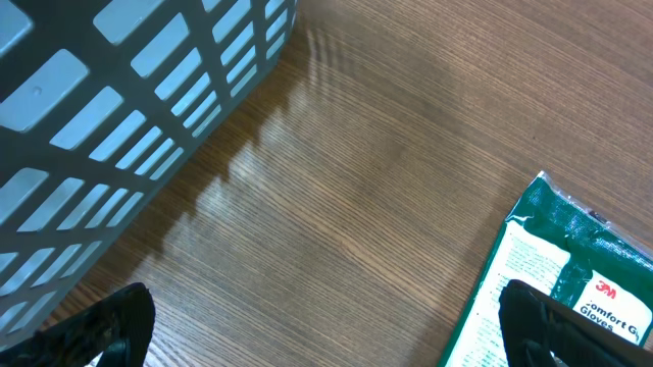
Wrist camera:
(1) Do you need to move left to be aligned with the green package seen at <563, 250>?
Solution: nope
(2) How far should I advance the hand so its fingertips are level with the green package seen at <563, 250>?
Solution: Approx. 13.7 cm.
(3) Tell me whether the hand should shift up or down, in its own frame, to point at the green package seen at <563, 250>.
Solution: Down.
